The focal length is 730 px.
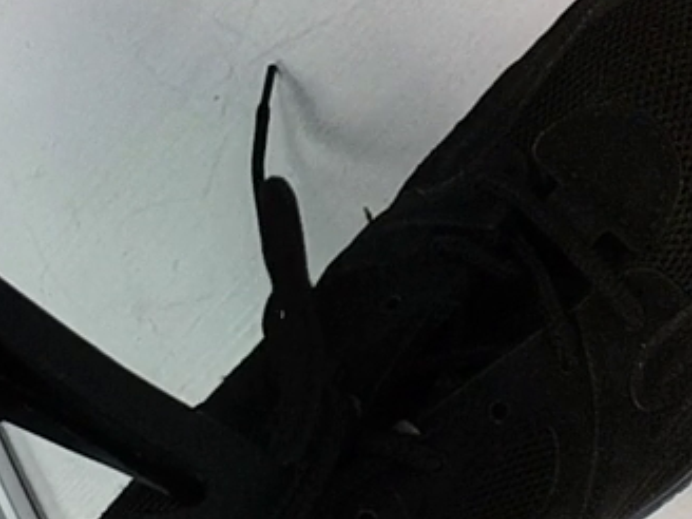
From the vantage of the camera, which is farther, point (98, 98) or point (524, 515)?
point (98, 98)

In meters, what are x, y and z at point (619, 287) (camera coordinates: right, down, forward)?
(0.049, 0.005, 0.125)

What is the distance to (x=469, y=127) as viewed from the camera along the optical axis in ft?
0.510

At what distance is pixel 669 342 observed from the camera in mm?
130

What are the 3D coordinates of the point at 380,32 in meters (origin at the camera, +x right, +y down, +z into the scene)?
(0.013, -0.075, 0.235)

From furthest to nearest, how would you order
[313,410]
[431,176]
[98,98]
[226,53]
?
[98,98]
[226,53]
[431,176]
[313,410]

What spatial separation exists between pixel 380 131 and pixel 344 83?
22 millimetres

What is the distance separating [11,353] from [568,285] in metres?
0.097

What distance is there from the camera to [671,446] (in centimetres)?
14.1

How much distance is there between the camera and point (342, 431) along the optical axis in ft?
0.410

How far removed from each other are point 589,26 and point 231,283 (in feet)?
0.522

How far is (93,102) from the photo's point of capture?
299mm

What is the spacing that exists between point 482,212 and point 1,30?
306 mm

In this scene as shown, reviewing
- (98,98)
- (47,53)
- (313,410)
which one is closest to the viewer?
(313,410)

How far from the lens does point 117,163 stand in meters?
0.289

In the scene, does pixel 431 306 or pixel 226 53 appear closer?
pixel 431 306

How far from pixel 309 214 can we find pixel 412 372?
12.0 cm

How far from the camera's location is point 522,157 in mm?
141

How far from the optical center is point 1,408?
12.2 cm

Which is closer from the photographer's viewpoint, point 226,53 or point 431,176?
point 431,176

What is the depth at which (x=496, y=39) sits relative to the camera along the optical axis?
21.5 cm

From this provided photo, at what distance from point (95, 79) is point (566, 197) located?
23.3 cm

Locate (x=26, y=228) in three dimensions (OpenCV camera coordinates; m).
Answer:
(-0.149, -0.015, 0.317)
